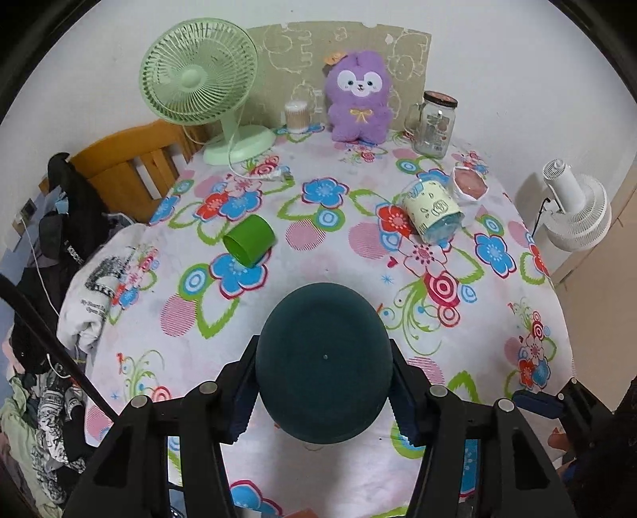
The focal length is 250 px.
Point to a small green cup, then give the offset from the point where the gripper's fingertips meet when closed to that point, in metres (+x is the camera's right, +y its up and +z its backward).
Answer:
(249, 240), offset (-0.082, 0.078, -0.141)

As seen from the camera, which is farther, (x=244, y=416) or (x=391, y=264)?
(x=391, y=264)

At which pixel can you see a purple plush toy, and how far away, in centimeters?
[358, 104], 39.9 centimeters

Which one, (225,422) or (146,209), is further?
(146,209)

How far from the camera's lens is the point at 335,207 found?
0.36 meters

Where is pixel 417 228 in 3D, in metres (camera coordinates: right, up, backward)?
(0.127, 0.065, -0.304)

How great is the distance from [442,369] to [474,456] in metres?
0.11

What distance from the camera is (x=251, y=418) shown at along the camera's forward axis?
0.679ft

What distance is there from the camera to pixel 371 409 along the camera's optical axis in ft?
0.25

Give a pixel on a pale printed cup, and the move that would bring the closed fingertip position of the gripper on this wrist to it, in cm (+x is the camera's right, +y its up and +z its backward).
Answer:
(432, 210), offset (13.8, 11.8, -14.3)

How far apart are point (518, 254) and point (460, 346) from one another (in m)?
0.21

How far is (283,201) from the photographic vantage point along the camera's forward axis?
370 millimetres

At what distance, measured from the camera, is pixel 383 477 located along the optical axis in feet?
0.55

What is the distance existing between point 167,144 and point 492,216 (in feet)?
2.60

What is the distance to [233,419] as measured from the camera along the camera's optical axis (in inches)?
2.65

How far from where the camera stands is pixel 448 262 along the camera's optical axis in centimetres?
29.8

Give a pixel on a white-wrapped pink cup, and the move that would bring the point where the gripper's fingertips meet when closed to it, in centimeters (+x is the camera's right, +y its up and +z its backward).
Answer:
[471, 185], offset (21.5, 16.6, -15.4)

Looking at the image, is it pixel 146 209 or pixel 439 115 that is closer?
pixel 439 115

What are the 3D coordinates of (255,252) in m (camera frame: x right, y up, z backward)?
(-0.077, 0.031, -0.281)

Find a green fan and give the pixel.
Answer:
(201, 82)

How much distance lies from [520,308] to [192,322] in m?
0.43

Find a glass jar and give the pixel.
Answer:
(434, 124)

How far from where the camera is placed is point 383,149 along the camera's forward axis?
0.46m
